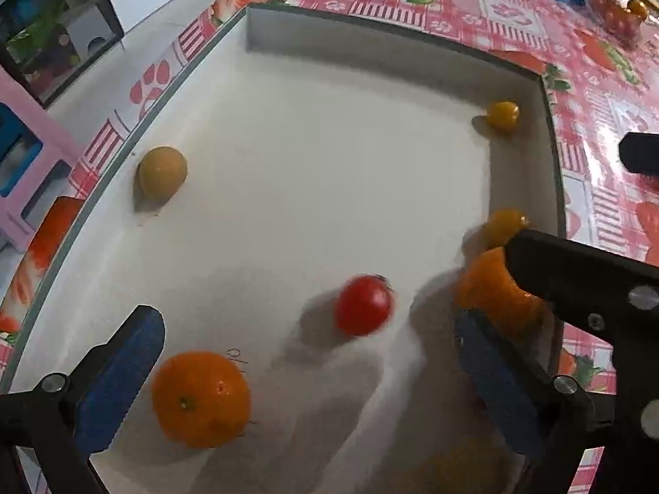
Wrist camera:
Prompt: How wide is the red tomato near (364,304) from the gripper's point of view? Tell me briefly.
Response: Probably around 24 millimeters.

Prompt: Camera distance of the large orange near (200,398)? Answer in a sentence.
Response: It's roughly 101 millimeters from the lens.

